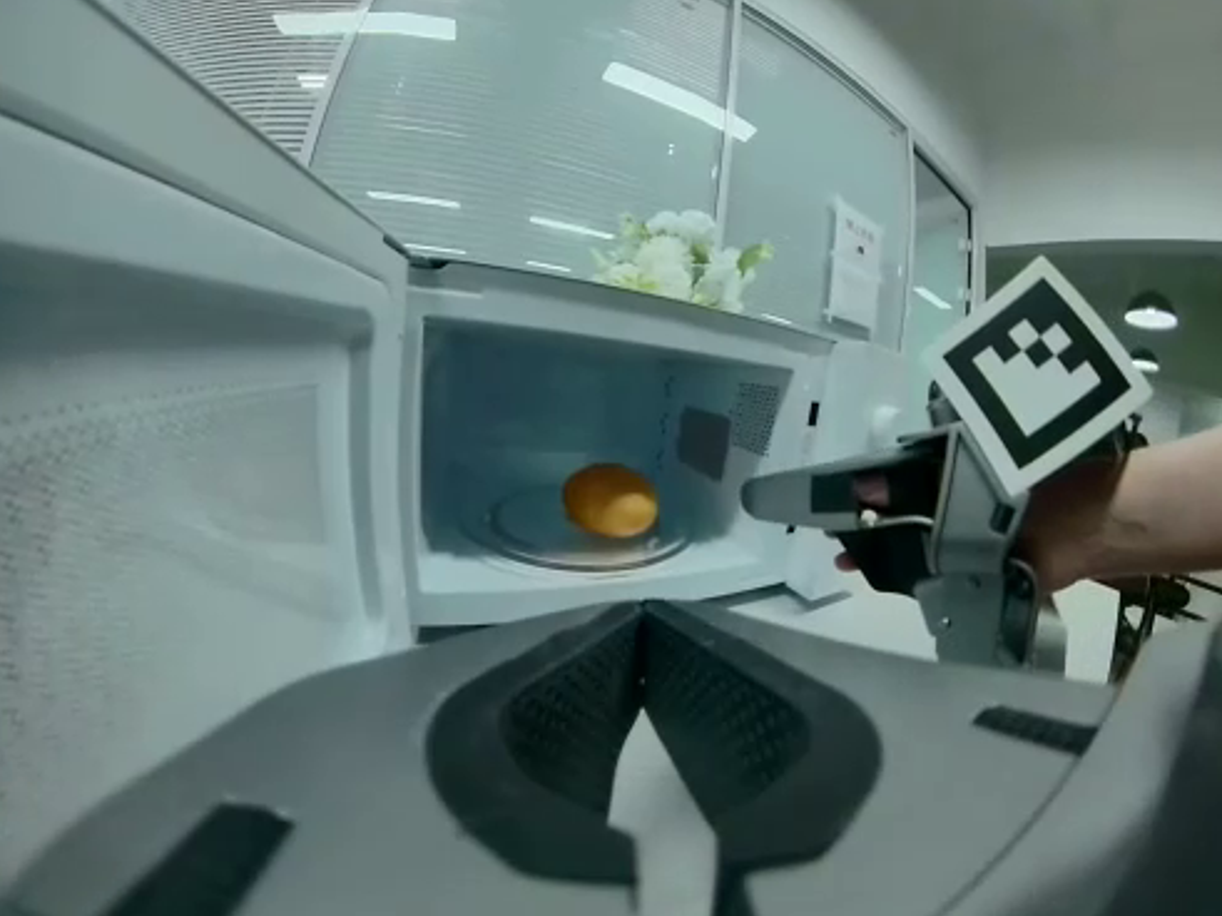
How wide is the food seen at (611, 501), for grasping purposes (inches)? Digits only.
3.2

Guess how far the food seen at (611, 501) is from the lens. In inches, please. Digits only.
12.1

